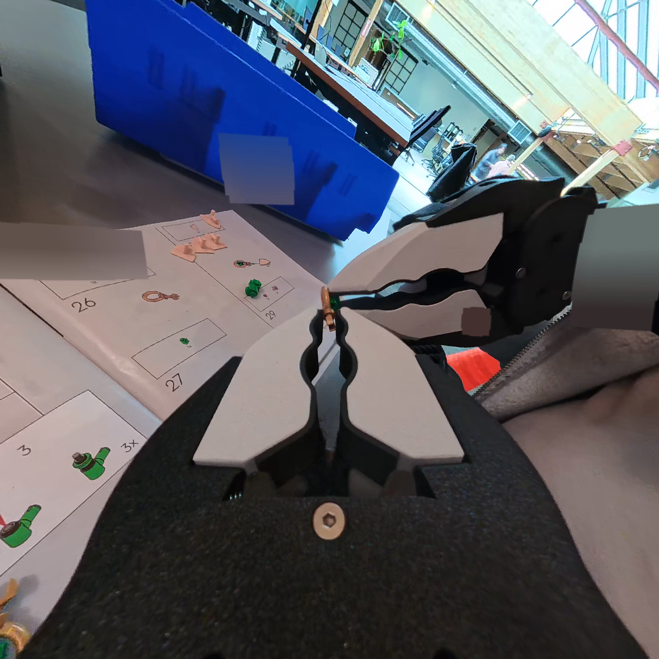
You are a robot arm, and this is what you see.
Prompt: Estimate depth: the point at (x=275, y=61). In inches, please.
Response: 142 inches

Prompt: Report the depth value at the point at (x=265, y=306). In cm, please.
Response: 22 centimetres

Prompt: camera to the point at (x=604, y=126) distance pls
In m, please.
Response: 4.59 metres

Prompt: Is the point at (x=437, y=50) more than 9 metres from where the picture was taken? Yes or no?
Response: no

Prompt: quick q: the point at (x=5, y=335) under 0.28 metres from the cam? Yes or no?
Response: yes

